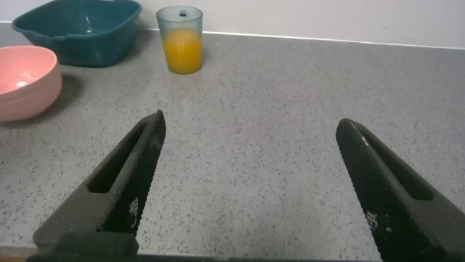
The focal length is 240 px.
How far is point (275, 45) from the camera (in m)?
0.594
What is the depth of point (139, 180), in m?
0.090
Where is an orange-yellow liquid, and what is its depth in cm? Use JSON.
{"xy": [183, 40], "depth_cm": 43.2}
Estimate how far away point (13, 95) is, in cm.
31.4
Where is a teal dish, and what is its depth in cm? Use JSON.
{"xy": [99, 22], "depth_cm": 57.6}
